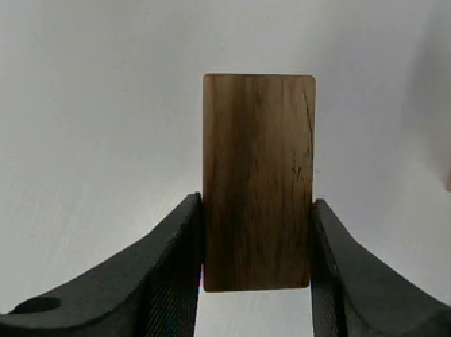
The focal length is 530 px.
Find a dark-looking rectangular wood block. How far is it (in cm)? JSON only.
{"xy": [259, 116], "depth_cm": 13.8}
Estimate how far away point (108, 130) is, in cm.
38.0
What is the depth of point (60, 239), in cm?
37.4
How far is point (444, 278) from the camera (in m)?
0.385
